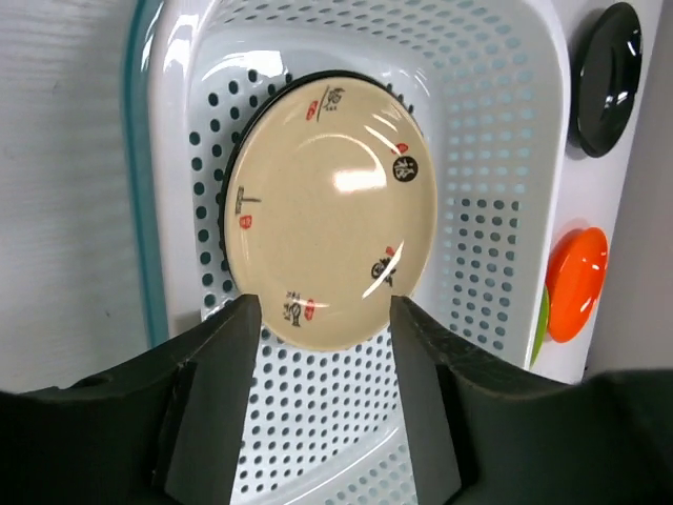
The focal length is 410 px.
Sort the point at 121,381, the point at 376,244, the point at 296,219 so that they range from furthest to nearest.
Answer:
the point at 376,244
the point at 296,219
the point at 121,381

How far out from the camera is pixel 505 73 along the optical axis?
0.793 ft

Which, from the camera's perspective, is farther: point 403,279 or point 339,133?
point 403,279

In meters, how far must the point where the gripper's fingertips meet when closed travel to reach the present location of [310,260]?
0.086

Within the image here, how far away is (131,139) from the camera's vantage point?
112 mm

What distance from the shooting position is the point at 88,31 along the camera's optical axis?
0.538 feet

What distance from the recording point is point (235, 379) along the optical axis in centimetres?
11.7

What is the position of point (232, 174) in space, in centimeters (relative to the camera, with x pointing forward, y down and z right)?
(18.6, -3.8, -4.8)

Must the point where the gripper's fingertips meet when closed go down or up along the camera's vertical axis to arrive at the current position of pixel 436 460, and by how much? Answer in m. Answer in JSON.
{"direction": "down", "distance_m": 0.025}

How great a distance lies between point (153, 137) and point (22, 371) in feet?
0.464

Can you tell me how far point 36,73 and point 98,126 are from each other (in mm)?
27

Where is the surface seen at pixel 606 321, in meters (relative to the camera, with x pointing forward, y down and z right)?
(0.690, 0.107, 0.452)

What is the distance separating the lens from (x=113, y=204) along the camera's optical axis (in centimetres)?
18.5

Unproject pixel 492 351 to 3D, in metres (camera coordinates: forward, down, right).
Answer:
(0.310, 0.071, 0.116)

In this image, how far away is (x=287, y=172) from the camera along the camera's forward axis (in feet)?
0.695

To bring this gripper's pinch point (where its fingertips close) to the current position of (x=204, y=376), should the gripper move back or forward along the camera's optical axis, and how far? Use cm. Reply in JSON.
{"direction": "back", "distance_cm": 5.8}

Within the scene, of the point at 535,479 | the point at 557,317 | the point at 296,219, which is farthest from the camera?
the point at 557,317

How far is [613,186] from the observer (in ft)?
1.795

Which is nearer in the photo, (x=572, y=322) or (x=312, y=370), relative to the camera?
(x=312, y=370)

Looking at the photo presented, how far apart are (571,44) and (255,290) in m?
0.390

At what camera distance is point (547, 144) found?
249mm

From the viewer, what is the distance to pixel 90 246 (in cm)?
18.4

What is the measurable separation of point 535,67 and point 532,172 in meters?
0.062

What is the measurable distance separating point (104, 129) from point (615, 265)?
0.737 metres

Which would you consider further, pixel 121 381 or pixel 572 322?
pixel 572 322

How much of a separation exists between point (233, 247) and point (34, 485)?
15.4 centimetres

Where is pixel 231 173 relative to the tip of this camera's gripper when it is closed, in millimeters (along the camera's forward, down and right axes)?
(37, -55, -43)
